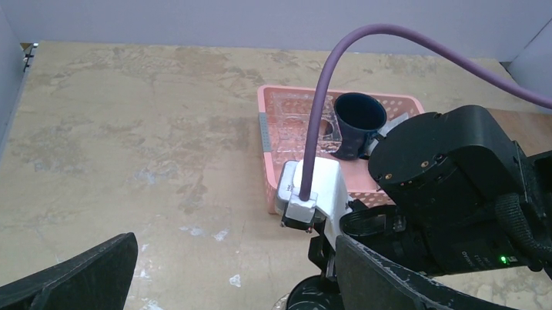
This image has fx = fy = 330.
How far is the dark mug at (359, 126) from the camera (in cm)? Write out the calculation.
True size ≈ 11.0 cm
Edges: (358, 157), (361, 94)
Size in pixels = sqrt((361 - 358)^2 + (157 - 94)^2) = 63 px
Distance from the camera = focal length * true size / size in pixels = 330 * 11.0 / 63 = 57.6 cm
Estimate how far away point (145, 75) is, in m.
0.650
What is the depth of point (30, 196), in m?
0.478
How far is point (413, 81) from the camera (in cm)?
76.5
